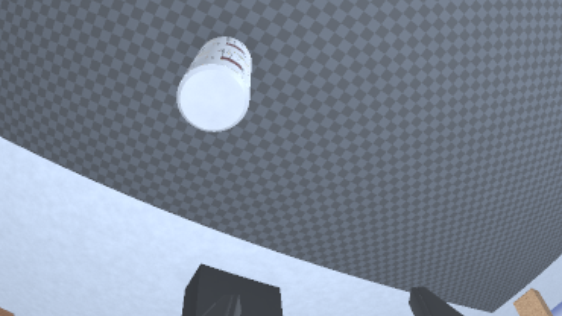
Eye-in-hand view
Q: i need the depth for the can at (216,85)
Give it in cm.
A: approximately 28.3 cm
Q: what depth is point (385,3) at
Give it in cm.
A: approximately 36.2 cm
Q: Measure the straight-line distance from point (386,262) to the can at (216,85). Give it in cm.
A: approximately 50.6 cm
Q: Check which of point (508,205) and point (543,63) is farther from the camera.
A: point (508,205)
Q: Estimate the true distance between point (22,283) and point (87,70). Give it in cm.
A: approximately 241.5 cm
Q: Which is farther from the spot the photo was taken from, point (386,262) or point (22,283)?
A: point (22,283)
